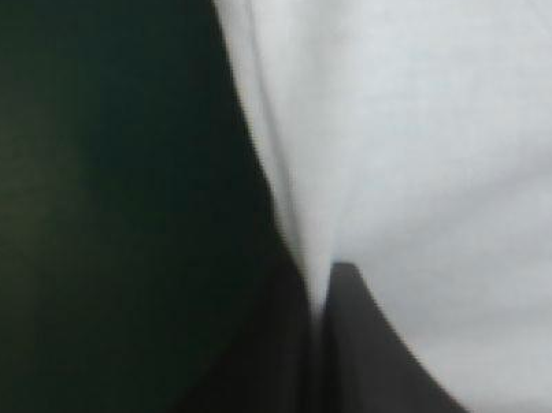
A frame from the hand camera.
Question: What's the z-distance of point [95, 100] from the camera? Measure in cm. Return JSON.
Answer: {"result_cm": 13.7}

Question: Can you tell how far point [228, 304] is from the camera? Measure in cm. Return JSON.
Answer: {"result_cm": 15.3}

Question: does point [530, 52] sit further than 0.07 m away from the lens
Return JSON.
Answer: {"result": true}

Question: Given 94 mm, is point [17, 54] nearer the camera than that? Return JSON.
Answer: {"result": false}

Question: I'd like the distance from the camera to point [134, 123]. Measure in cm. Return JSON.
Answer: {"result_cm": 13.9}

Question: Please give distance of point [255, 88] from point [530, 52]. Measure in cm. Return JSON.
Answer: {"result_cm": 5.6}

